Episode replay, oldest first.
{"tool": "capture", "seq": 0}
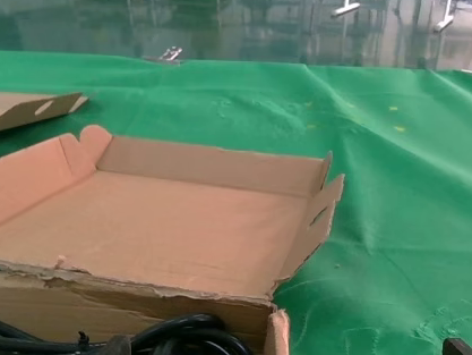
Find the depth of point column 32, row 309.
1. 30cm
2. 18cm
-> 1.
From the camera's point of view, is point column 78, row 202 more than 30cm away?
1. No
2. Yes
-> 2.
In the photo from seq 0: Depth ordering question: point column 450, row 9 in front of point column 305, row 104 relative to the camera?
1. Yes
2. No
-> 2.
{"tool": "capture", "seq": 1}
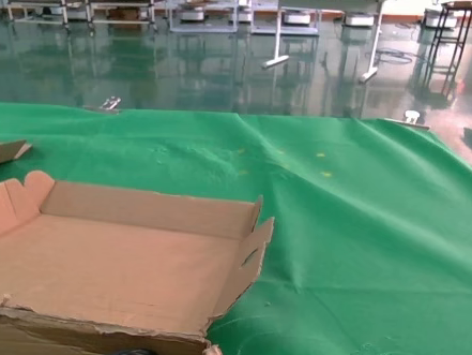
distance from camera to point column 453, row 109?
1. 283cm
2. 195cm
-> 1.
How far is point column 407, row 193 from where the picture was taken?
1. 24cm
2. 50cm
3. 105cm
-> 2.
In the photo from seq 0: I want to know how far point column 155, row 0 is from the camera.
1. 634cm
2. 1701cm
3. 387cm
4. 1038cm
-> 3.
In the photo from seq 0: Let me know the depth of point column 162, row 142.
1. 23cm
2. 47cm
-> 2.
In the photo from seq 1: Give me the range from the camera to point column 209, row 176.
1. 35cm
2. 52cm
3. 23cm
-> 2.
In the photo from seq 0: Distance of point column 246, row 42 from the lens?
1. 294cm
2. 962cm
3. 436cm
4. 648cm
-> 1.
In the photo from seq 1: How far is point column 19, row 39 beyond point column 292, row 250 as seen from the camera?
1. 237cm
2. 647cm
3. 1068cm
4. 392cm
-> 4.
